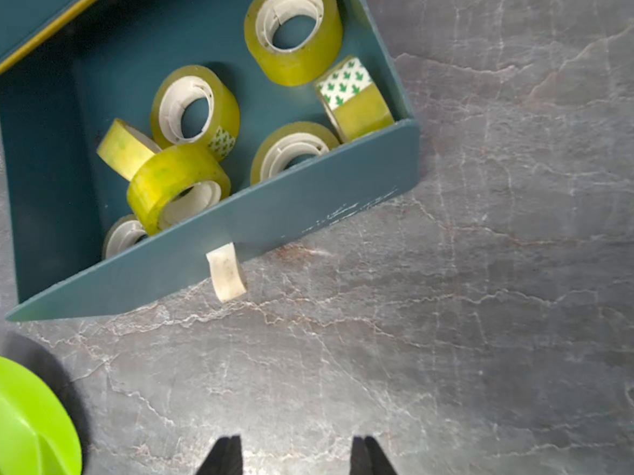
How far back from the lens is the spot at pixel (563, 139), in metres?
0.17
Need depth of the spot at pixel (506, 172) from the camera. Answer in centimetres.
17
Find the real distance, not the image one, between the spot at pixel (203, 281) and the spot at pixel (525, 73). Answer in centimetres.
18
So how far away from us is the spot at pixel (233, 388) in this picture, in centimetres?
18
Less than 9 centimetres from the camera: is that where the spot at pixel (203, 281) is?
no
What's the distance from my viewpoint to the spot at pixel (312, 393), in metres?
0.17
